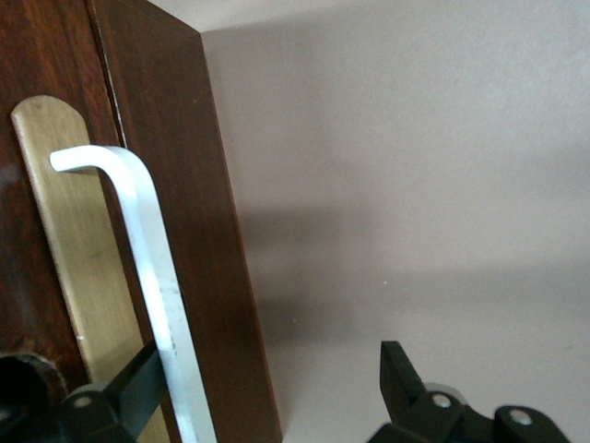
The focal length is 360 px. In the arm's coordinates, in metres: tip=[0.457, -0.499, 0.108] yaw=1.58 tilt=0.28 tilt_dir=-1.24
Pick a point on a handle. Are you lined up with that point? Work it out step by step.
Handle: at (152, 278)
Spot straight below the gripper: (326, 278)
Offset right in the picture ≈ -0.030 m
Offset up in the picture ≈ 0.050 m
Picture right, in the arm's axes = (cos(yaw), sin(yaw)) = (cos(1.58), sin(1.58)) = (-0.009, 1.000)
Picture up, in the arm's axes = (-sin(yaw), cos(yaw)) = (-1.000, -0.009)
Move = offset right × picture right + offset up × picture up = -0.030 × (-0.009, 1.000) + 0.050 × (-1.000, -0.009) = (-0.050, -0.030) m
Goal = tip + move = (0.457, -0.499) + (-0.050, -0.030) = (0.407, -0.529) m
Length of the move = √((-0.050)² + (-0.030)²) = 0.058 m
Lined up (within 0.02 m)? 0.058 ≥ 0.02, so no
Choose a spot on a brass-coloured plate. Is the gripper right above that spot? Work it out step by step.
Brass-coloured plate: at (69, 268)
Spot straight below the gripper: (326, 278)
Offset right in the picture ≈ -0.063 m
Offset up in the picture ≈ 0.053 m
Picture right, in the arm's axes = (cos(yaw), sin(yaw)) = (cos(1.58), sin(1.58)) = (-0.009, 1.000)
Picture up, in the arm's axes = (-sin(yaw), cos(yaw)) = (-1.000, -0.009)
Move = offset right × picture right + offset up × picture up = -0.063 × (-0.009, 1.000) + 0.053 × (-1.000, -0.009) = (-0.052, -0.063) m
Goal = tip + move = (0.457, -0.499) + (-0.052, -0.063) = (0.405, -0.562) m
Length of the move = √((-0.052)² + (-0.063)²) = 0.082 m
Lined up (within 0.02 m)? 0.082 ≥ 0.02, so no
